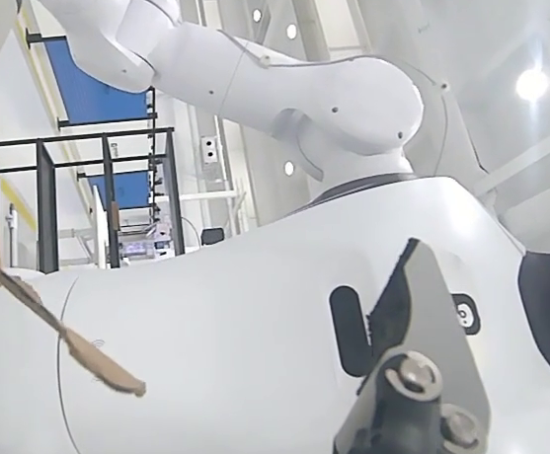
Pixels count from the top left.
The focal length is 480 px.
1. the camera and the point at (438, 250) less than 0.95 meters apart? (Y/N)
Y
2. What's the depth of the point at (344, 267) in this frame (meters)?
0.416 meters
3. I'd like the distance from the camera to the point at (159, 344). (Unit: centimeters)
42.6 centimeters
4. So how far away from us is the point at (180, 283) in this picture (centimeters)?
45.1 centimeters
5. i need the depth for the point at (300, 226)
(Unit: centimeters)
45.3 centimeters
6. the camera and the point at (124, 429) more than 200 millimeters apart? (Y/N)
Y
